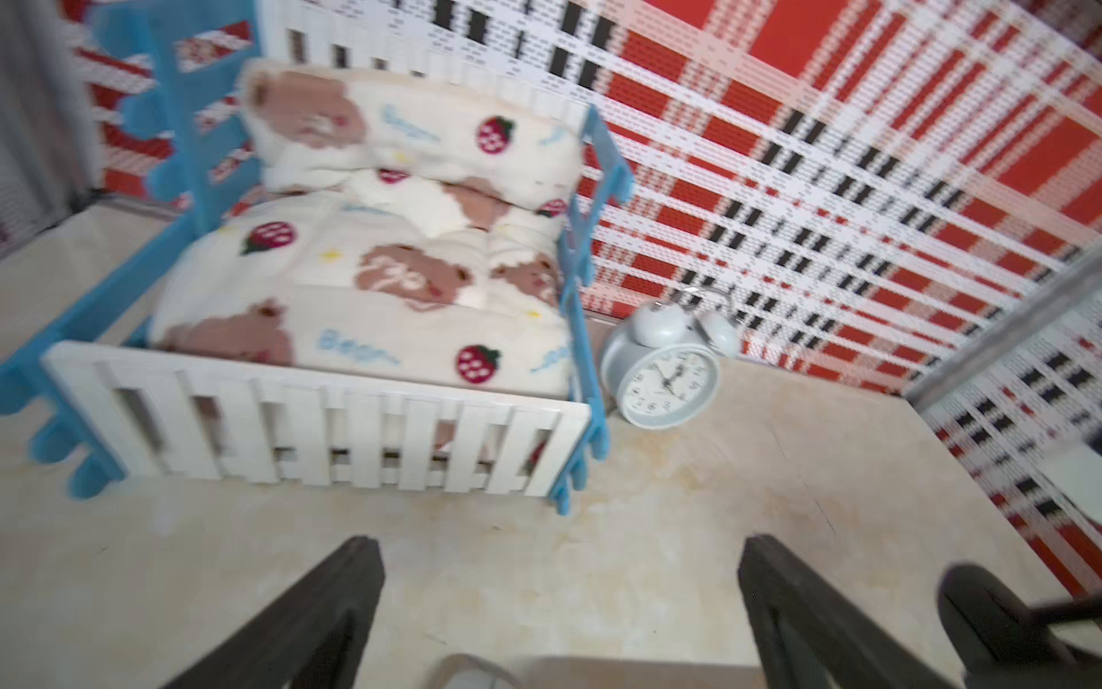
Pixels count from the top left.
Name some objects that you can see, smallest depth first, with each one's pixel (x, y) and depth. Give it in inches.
blue and white toy bed: [136, 409]; 8.3 in
bear print cushion: [465, 293]; 12.0 in
bear print cushion: [310, 128]; 12.3 in
white alarm clock: [660, 367]; 14.2 in
red plaid woven fabric: [872, 185]; 18.4 in

